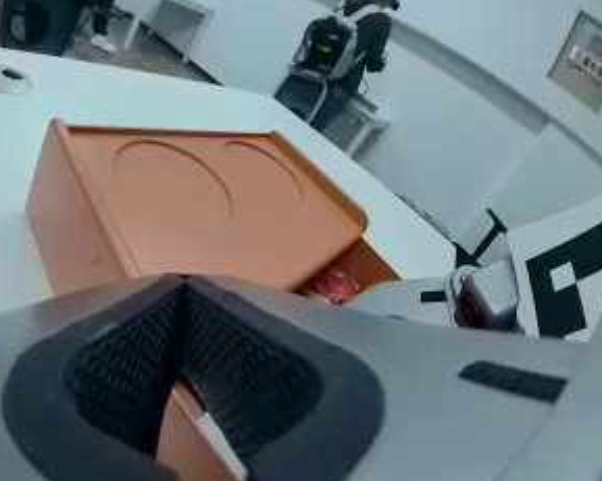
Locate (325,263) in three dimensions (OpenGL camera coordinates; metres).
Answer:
(0.017, -0.016, -0.235)

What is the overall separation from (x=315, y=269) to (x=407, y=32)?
279.2 cm

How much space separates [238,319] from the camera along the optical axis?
0.10 m

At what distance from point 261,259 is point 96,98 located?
0.30 meters

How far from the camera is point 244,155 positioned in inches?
10.52

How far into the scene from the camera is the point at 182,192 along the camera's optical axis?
18.0cm

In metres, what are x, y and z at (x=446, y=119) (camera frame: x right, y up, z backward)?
(1.190, 0.850, -2.442)

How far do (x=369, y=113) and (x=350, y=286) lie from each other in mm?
2189

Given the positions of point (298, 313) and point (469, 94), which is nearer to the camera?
point (298, 313)

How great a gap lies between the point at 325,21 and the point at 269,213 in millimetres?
2018

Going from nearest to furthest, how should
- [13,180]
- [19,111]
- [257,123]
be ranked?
[13,180] → [19,111] → [257,123]

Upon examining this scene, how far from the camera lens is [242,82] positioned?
3022 millimetres

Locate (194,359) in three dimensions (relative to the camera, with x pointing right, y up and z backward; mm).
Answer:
(-33, -43, -109)

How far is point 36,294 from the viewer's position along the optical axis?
0.15m

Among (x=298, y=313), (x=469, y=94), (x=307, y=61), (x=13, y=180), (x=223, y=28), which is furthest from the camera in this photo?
(x=223, y=28)

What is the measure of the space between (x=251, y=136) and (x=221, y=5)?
358.2 centimetres

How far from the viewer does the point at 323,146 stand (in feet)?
2.46

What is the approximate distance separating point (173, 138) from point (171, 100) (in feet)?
0.91

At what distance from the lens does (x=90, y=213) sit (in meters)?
0.12

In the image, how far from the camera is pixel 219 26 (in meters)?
2.89

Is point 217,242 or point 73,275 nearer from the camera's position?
point 73,275

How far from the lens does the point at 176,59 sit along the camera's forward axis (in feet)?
9.98

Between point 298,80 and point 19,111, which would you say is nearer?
point 19,111
